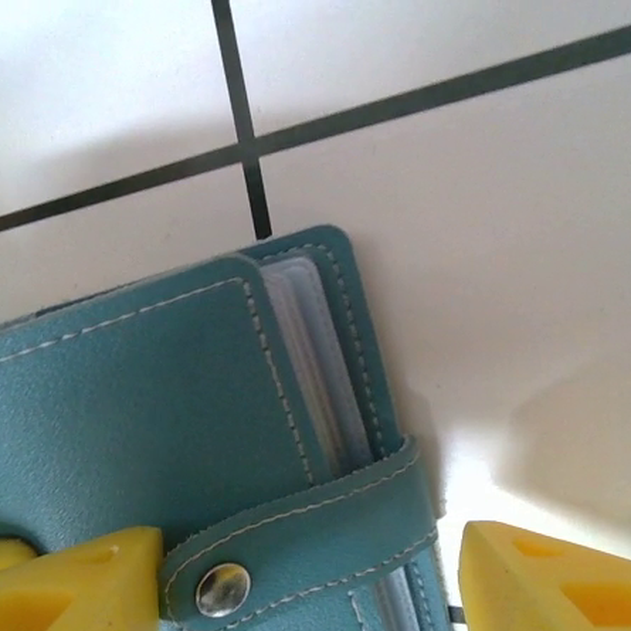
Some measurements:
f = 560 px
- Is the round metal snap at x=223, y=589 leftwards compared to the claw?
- yes
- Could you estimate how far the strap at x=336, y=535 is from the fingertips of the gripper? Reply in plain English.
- The strap at x=336, y=535 is located 0.2 in from the end effector's fingertips.
